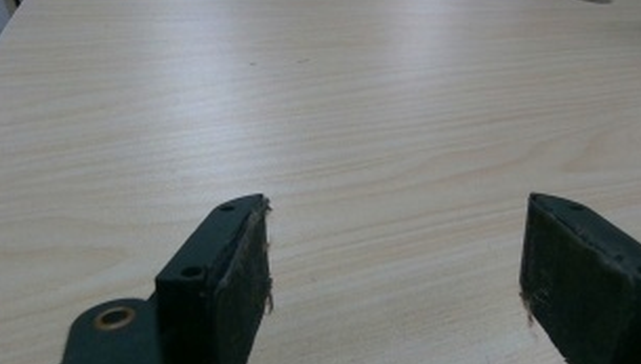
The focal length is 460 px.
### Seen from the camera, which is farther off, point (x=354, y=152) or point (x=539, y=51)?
point (x=539, y=51)

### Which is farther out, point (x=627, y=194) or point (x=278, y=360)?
point (x=627, y=194)

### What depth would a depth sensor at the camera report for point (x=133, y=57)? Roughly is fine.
0.30 metres

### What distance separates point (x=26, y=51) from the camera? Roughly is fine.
0.30 metres

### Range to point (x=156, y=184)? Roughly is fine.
0.20 metres

